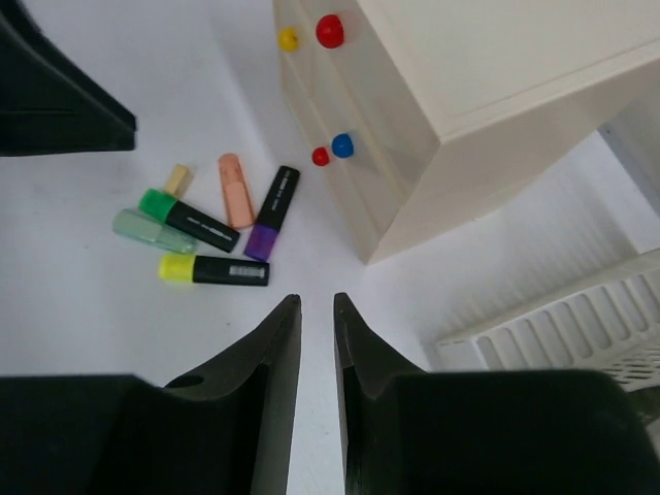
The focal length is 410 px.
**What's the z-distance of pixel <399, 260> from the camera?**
It's 0.421m away.

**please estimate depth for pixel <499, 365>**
Maybe 0.394m.

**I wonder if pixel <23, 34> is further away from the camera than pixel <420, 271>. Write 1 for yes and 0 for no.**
0

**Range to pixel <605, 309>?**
I'd estimate 0.414m.

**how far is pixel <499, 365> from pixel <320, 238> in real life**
That's roughly 0.216m.

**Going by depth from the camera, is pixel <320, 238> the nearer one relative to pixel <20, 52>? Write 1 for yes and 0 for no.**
0

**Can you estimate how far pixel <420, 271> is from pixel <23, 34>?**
Approximately 0.355m.

